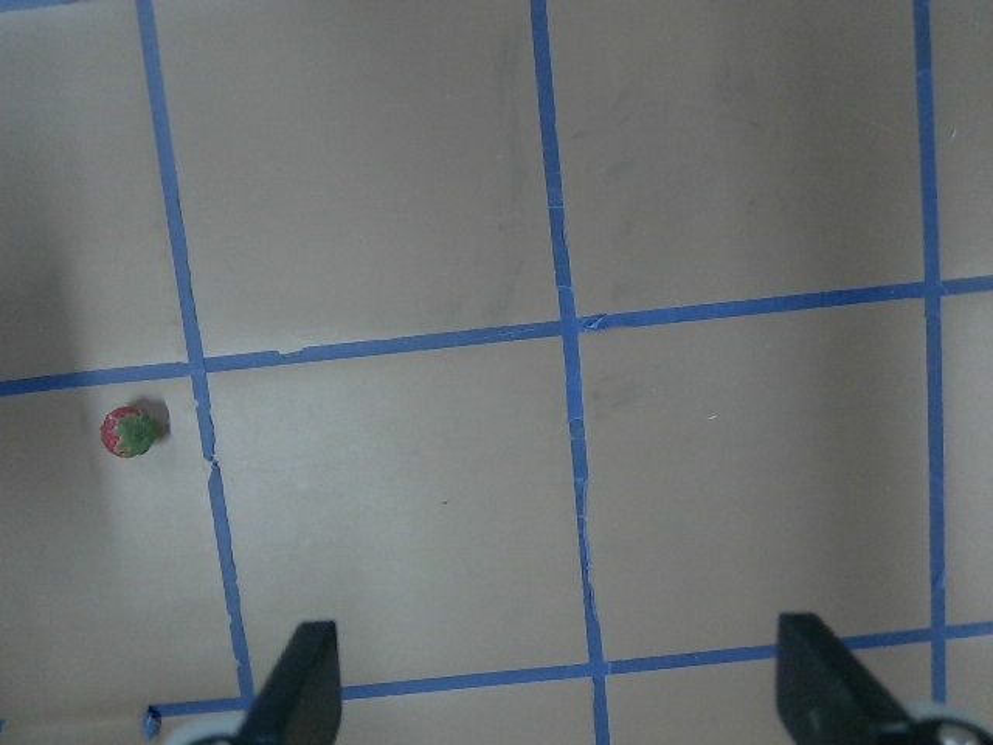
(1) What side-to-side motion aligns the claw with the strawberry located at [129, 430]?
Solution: 24.6 cm left
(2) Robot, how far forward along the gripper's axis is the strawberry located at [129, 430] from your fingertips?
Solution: About 28.8 cm
